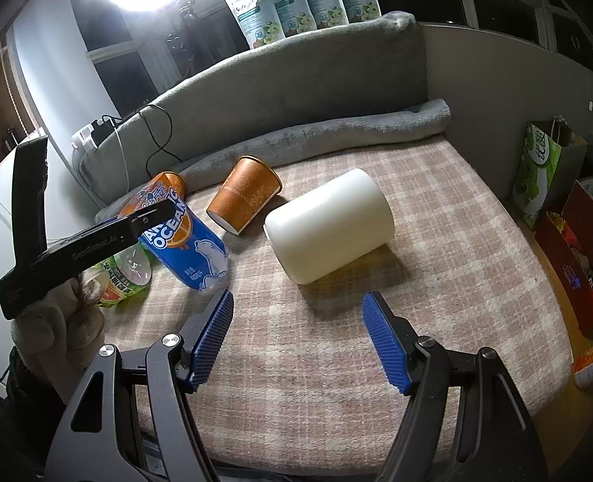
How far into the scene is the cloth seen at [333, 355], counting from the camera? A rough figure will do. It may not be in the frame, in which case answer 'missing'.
16 cm.
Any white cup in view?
Yes.
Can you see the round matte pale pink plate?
No.
